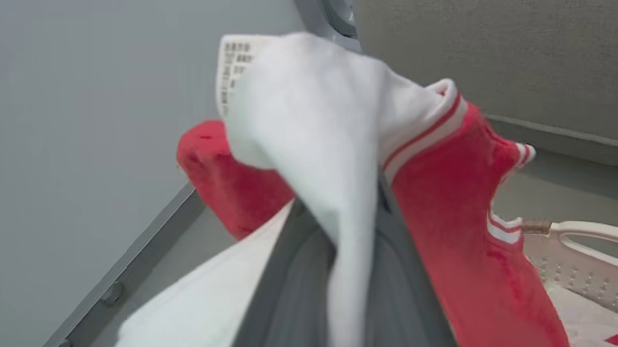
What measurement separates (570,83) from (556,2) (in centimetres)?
8.9

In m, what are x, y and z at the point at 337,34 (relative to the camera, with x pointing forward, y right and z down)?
(0.790, 0.059, -0.286)

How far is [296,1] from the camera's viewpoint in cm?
72.9

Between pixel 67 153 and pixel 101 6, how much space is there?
20.3 cm

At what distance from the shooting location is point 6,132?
19.05 inches

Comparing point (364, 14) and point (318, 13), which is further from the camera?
point (318, 13)

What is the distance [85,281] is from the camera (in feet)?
2.020

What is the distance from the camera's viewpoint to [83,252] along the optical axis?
0.599 m

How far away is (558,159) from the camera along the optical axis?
1.757 ft

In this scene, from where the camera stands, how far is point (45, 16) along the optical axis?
1.553 feet

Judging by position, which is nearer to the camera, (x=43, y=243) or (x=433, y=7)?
(x=433, y=7)

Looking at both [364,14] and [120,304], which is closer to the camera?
[364,14]

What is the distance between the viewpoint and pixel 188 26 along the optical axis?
604 mm

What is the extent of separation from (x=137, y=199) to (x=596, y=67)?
2.077 ft

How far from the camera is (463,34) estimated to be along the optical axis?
40.7 cm

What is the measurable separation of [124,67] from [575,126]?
584mm

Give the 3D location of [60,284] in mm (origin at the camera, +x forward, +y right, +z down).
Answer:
(588, -365, 164)
